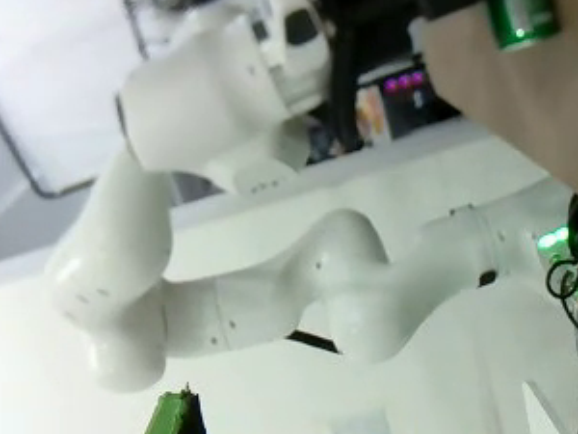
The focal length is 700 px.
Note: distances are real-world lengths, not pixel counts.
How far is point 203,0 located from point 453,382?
1109 millimetres

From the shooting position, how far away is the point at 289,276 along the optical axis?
0.914 meters

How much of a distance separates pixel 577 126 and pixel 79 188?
1.855 metres

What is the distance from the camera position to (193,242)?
1.680 m

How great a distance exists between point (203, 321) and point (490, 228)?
0.379 m

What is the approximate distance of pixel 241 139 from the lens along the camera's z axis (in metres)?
0.510

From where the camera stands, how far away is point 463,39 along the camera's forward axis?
2.657ft

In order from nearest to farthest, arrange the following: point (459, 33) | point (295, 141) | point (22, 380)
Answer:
point (295, 141)
point (459, 33)
point (22, 380)

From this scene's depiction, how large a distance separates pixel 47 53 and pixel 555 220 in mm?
1665

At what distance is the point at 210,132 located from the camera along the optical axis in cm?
50.6

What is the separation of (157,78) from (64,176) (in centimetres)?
175.0

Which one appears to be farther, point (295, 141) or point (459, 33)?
point (459, 33)

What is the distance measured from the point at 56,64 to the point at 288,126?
67.01 inches

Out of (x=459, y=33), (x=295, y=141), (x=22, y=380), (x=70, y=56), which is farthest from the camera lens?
(x=70, y=56)

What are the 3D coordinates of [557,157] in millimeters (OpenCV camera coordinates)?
(241, -53, 608)

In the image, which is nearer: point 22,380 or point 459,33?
point 459,33

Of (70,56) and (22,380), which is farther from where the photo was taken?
(70,56)

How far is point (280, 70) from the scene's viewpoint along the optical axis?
48.7 cm

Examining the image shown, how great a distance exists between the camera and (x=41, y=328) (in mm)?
1781

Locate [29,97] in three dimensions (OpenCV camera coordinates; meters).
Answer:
(-0.798, -0.354, 2.067)

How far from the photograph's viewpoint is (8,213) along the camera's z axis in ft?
7.317

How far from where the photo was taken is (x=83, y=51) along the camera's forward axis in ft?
6.656

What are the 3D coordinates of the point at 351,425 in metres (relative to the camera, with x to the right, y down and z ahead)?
(0.150, 0.524, 1.739)
